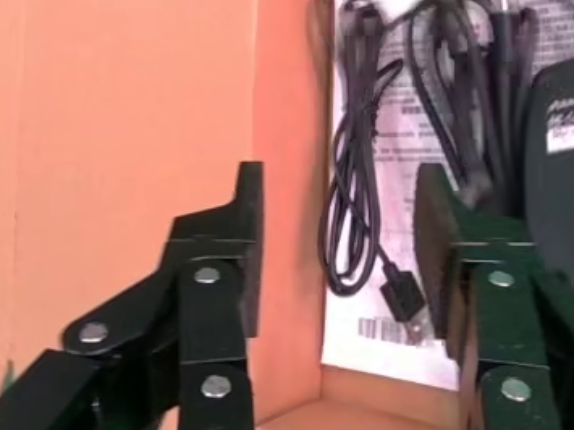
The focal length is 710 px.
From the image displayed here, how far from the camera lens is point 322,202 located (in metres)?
0.33

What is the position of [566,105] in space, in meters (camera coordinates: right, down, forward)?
(0.098, -0.038, 0.241)

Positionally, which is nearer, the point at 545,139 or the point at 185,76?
the point at 545,139

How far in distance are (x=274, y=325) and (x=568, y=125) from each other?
0.501 feet

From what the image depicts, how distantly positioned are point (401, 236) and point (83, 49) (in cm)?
22.0

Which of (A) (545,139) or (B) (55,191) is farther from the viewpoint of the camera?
(B) (55,191)

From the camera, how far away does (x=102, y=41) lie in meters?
0.39

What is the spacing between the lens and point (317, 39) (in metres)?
0.33

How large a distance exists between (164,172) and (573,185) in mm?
200

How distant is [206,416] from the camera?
92 mm

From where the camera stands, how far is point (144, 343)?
0.11 m

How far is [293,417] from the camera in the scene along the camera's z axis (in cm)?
31.8

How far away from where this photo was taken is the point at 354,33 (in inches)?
12.29

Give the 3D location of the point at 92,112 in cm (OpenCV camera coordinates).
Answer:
(-10.9, -5.8, 39.6)

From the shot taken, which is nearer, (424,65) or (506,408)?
(506,408)

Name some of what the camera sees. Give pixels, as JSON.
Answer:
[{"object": "data cable", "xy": [359, 141]}]

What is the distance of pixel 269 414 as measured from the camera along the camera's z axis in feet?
1.04

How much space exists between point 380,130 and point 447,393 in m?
0.12
